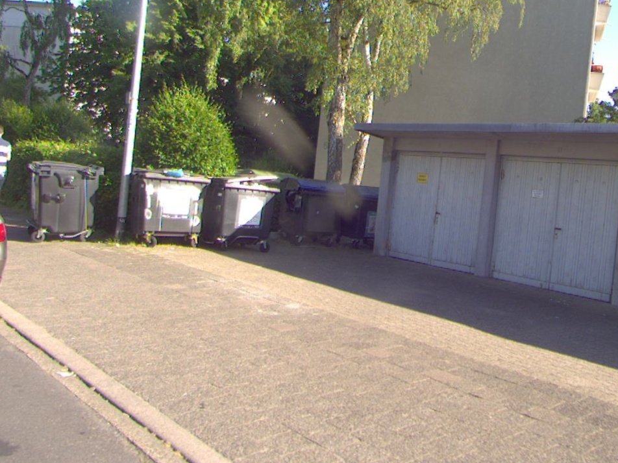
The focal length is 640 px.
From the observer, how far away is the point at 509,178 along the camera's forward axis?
38.0 ft

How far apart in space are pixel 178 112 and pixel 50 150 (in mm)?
4574

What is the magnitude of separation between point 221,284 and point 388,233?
237 inches

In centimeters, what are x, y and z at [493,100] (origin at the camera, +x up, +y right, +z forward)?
(498, 727, 2440)

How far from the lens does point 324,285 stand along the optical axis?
948 cm

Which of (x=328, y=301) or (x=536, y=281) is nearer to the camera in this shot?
(x=328, y=301)

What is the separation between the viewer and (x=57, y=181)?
38.1ft

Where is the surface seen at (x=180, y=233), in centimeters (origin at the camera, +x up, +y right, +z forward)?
(-3, -227, 1217)

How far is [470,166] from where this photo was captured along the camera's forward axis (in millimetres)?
12299

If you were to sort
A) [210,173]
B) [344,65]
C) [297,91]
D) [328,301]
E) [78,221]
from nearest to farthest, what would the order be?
1. [328,301]
2. [78,221]
3. [210,173]
4. [344,65]
5. [297,91]

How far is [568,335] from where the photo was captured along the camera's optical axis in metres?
7.45

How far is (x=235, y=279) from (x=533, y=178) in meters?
5.58

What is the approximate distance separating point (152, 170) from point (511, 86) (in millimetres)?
16342

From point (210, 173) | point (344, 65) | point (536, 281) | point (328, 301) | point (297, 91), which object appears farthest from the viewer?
point (297, 91)

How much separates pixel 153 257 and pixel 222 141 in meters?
3.22

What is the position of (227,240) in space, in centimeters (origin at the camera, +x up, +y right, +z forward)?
(-16, -145, 1228)

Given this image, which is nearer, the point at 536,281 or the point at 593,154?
the point at 593,154

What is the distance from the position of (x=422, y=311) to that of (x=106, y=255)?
17.5 feet

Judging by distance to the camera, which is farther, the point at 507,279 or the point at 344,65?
the point at 344,65

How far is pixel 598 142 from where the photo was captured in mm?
9850

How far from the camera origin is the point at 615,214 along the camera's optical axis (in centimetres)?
985

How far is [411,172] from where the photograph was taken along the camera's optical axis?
1358 cm

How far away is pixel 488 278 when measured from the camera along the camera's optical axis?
1175cm
